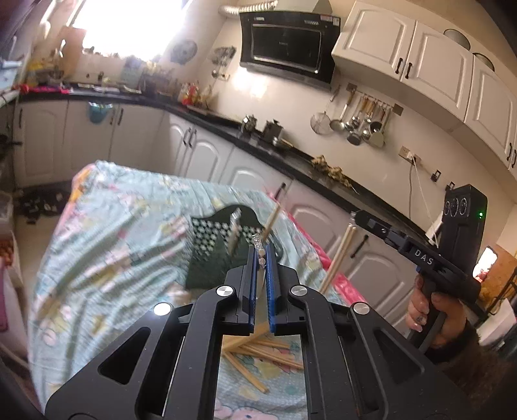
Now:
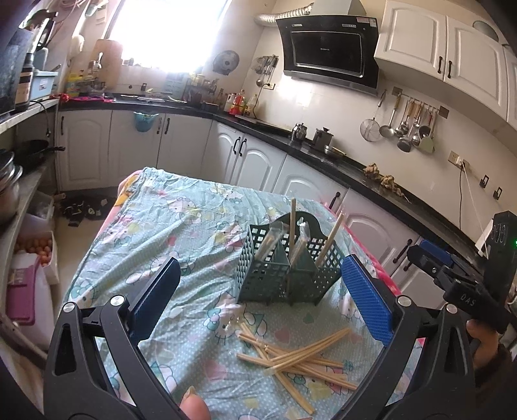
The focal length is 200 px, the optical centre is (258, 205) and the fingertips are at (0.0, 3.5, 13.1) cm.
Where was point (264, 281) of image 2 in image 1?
[205, 269]
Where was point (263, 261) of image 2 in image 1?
[205, 251]
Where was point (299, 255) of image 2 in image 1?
[236, 244]
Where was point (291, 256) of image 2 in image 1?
[230, 245]
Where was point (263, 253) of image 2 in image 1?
[204, 243]
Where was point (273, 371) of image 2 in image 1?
[222, 352]
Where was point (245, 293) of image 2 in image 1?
[190, 280]
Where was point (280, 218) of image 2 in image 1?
[224, 208]
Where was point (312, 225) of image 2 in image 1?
[250, 216]
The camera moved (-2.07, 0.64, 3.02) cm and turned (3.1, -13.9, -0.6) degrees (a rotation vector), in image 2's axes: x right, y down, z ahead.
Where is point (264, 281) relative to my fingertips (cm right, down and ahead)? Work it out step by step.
Match in image 1: (205, 269)
Lens distortion: too large to triangulate
Estimated depth ≈ 30.0 cm
Right of the camera ≈ 0.9 cm
Down from the camera ≈ 11.9 cm
Offset = (right, down, depth) − fingertips = (0.9, 11.9, 30.0) − (0.0, 3.5, 13.1) = (0.9, 8.4, 16.9) cm
If I closed now, would that point be between the fingertips? no
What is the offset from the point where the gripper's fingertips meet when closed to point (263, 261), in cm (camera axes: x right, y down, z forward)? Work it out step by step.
Match in image 1: (205, 251)
Lens distortion: too large to triangulate
Estimated depth ≈ 27.7 cm
Right of the camera ≈ 0.8 cm
Down from the camera ≈ 7.9 cm
Offset = (right, down, depth) − fingertips = (0.8, 7.9, 27.7) − (0.0, 3.5, 13.1) = (0.8, 4.4, 14.6) cm
If I closed now, would that point be between the fingertips? no
